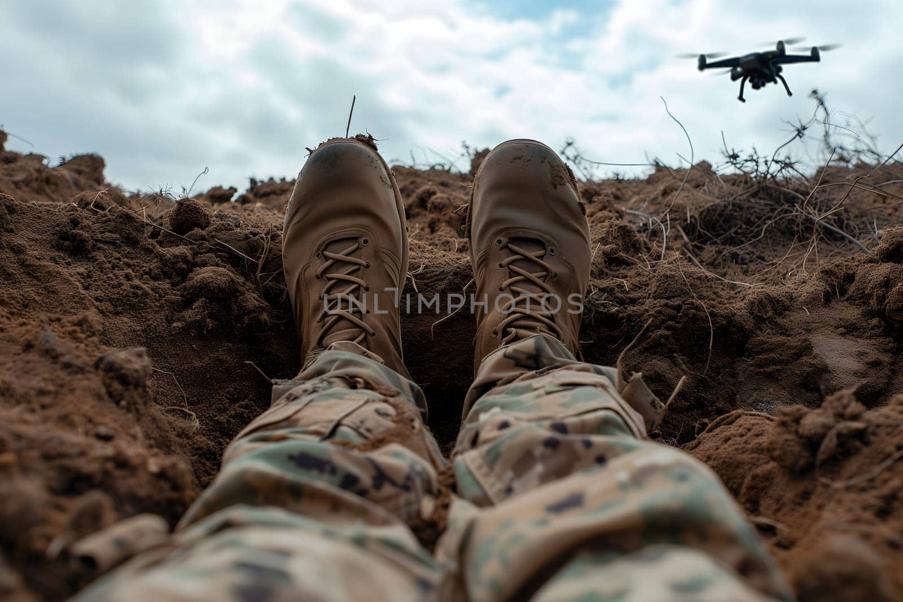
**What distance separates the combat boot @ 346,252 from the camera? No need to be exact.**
Around 71 cm

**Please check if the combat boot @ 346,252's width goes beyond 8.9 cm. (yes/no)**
Yes

